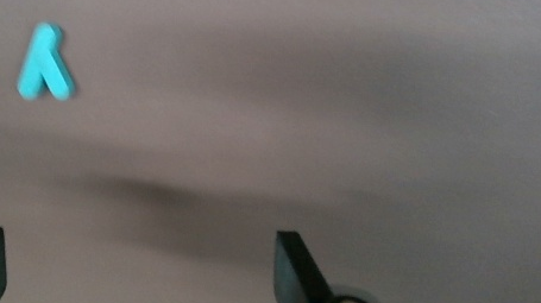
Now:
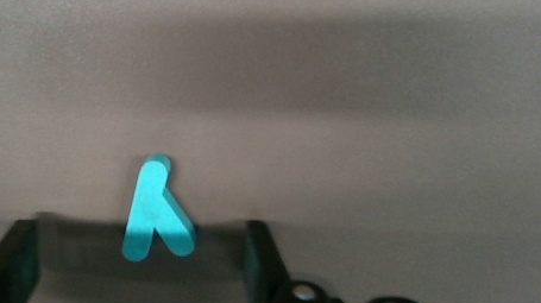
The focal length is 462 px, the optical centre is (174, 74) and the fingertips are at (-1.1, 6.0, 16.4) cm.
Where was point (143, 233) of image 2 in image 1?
[32, 76]
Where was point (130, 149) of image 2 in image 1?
[33, 17]
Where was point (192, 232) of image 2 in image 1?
[70, 86]
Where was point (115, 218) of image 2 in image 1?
[17, 67]
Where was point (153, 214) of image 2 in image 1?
[42, 65]
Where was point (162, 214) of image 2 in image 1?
[49, 67]
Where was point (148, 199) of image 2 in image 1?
[39, 52]
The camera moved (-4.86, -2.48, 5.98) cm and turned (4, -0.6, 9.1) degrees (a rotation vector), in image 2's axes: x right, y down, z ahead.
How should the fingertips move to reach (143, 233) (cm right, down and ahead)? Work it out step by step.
Same point in image 1: (32, 76)
Lens distortion: small
With the camera's turn undone = (32, 76) rotated by (-4, 0.6, -9.1) degrees = (41, 130)
Disparity in y = 130 - 233 = -103 px
Pixels from centre = 130 - 74 = 56 px
Depth = (focal length * move down - pixels from centre * move ahead) / disparity = (462 * (-2.48) - 56 * 5.98) / (-103) = (-1145.76 - 334.88) / (-103) = -1480.64 / (-103) = 14.4 cm
Right of the camera = (x - centre x) * depth / focal length = (143 - 174) * 14.4 / 462 = -1.0 cm
Down from the camera = (y - centre y) * depth / focal length = (233 - 74) * 14.4 / 462 = 5.0 cm
From the fingertips = (right, down, depth) - fingertips = (-1.0, 5.0, 14.4) - (-1.1, 6.0, 16.4) = (0.1, -1.0, -2.0) cm
Would closing now pinch that exact spot? maybe
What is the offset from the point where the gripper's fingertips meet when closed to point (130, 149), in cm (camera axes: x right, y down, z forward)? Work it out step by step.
Same point in image 1: (33, 17)
Lens distortion: small
With the camera's turn undone = (33, 17) rotated by (-4, 0.6, -9.1) degrees = (34, 72)
Disparity in x = 34 - 130 = -96 px
Pixels from centre = 34 - 174 = -140 px
Depth = (focal length * move right - pixels from centre * move ahead) / disparity = (462 * (-4.86) - (-140) * 5.98) / (-96) = (-2245.32 - (-837.2)) / (-96) = -1408.12 / (-96) = 14.7 cm
Right of the camera = (x - centre x) * depth / focal length = (130 - 174) * 14.7 / 462 = -1.4 cm
Down from the camera = (y - centre y) * depth / focal length = (149 - 74) * 14.7 / 462 = 2.4 cm
From the fingertips = (right, down, depth) - fingertips = (-1.4, 2.4, 14.7) - (-1.1, 6.0, 16.4) = (-0.3, -3.6, -1.7) cm
Would closing now pinch that exact spot? no
